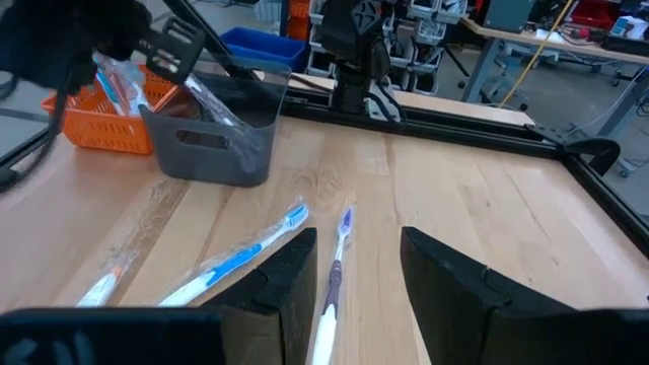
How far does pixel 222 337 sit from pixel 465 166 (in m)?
0.500

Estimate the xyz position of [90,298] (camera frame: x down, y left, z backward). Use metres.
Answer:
(0.085, 0.177, -0.242)

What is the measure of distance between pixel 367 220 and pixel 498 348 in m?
0.308

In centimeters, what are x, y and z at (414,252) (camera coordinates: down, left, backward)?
(1.9, -2.4, -9.1)

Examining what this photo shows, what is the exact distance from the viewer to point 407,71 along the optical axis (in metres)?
2.054

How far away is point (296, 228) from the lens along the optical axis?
0.337 metres

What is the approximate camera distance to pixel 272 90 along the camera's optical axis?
49.4 cm

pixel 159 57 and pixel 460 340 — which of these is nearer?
pixel 460 340

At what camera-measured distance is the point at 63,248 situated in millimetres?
278

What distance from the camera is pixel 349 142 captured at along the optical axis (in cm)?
48.9

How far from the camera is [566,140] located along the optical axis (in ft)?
1.771

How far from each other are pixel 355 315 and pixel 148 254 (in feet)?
0.614

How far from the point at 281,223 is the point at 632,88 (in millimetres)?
2991

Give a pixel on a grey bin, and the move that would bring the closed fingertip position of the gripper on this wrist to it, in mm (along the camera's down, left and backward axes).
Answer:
[212, 137], offset (-67, 127, -220)

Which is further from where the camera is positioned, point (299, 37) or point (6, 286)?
point (299, 37)

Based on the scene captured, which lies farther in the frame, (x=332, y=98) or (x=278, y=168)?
(x=332, y=98)

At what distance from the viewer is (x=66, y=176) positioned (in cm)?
34.5

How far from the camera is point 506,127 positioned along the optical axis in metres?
0.568
